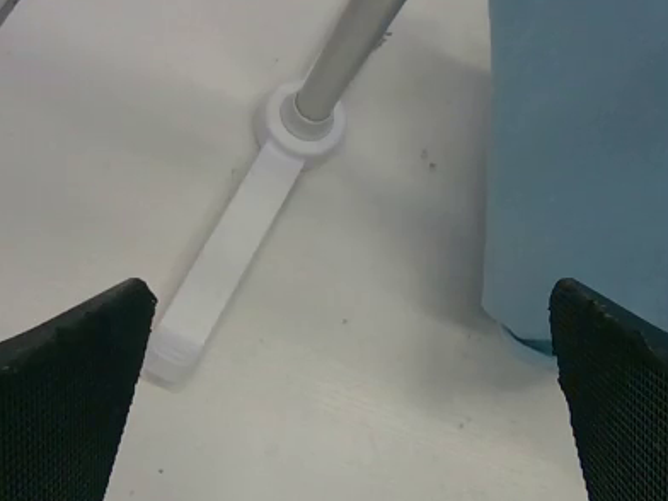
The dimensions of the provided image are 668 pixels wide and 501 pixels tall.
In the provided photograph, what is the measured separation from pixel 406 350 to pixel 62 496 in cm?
34.8

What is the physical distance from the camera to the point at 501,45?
387 millimetres

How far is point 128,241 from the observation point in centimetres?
42.3

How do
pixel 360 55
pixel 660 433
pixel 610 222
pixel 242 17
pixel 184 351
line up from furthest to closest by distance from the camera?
pixel 242 17 > pixel 184 351 > pixel 360 55 > pixel 610 222 > pixel 660 433

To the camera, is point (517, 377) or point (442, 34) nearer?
point (517, 377)

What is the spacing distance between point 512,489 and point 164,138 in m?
0.32

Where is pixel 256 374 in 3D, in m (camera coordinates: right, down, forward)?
(-0.047, 0.076, 0.418)

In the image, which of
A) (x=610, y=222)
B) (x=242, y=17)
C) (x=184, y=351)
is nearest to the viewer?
(x=610, y=222)

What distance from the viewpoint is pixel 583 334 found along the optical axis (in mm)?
122

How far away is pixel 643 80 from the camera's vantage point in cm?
28.6

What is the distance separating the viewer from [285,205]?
1.479 ft

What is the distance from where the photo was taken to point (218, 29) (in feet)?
1.56

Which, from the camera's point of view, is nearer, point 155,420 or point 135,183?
point 155,420

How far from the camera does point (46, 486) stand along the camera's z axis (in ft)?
0.34

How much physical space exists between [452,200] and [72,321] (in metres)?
0.39

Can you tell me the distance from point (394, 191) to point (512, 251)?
12.4 centimetres

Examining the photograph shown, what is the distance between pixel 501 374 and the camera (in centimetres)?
45.3

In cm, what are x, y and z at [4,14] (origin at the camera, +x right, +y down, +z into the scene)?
(-22.0, -15.8, 44.9)

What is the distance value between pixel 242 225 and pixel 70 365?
315mm

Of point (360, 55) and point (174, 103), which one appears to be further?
point (174, 103)

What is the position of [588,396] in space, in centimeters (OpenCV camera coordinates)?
(4.6, 2.6, 11.8)

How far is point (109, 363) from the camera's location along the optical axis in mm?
124

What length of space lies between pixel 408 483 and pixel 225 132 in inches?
10.18
